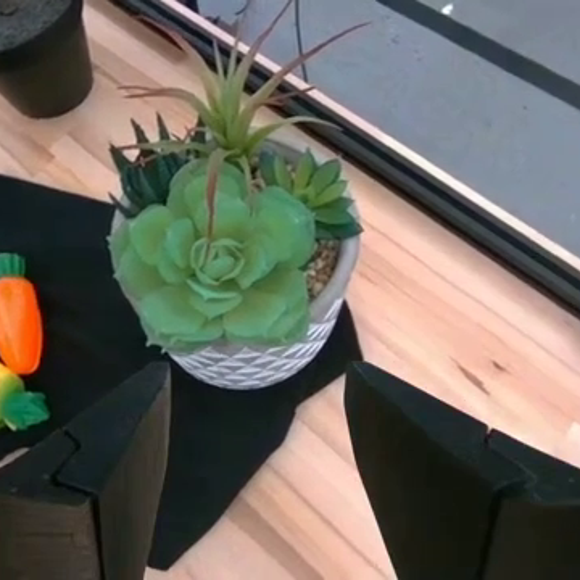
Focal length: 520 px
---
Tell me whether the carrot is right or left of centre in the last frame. Left
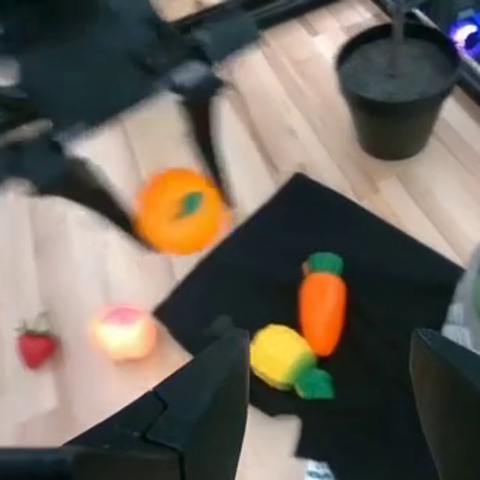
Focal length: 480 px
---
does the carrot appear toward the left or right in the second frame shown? Right
